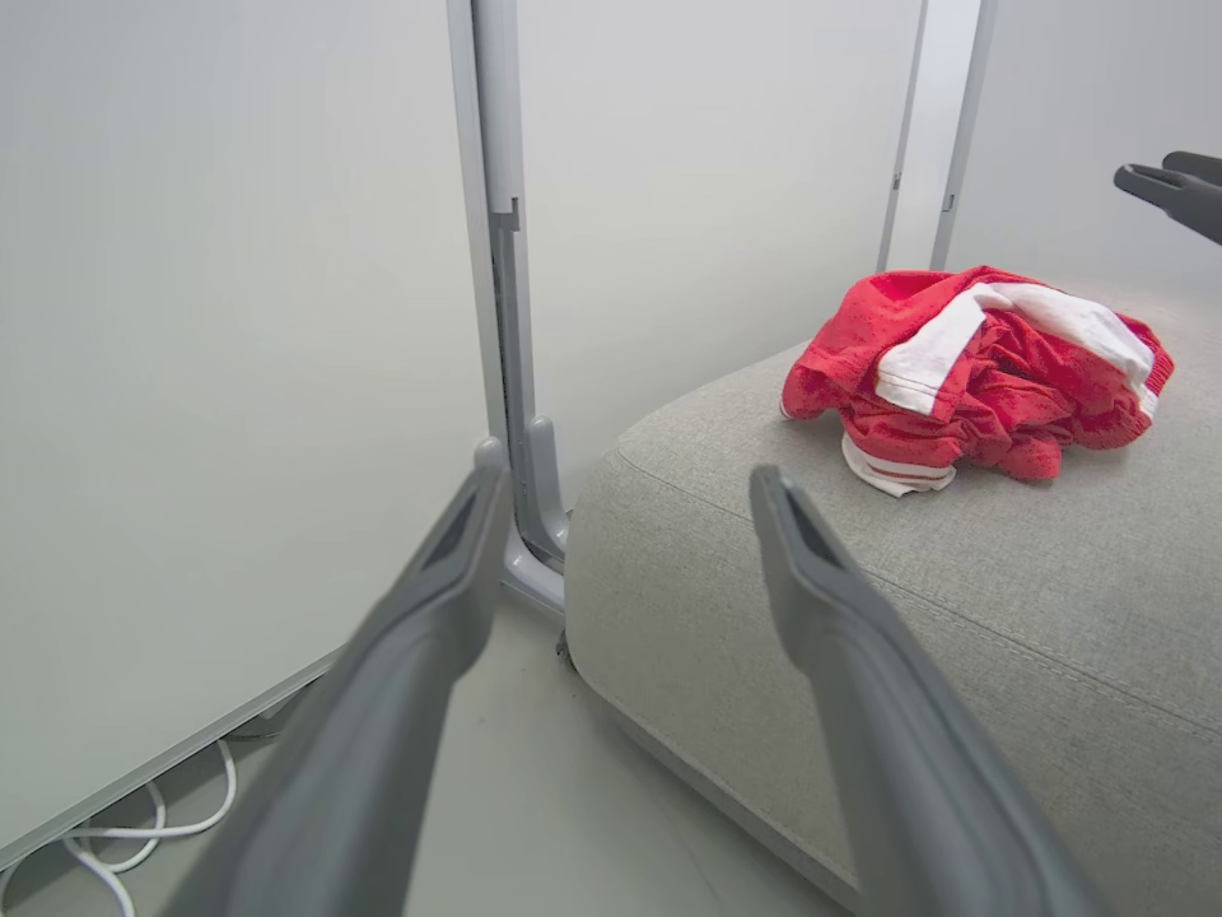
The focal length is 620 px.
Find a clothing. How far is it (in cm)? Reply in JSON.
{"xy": [976, 367], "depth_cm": 38.5}
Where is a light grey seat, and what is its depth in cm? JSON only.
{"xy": [1175, 609], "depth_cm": 31.1}
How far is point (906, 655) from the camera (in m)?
0.07
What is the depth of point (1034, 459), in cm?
39.1
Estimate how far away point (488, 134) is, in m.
0.63
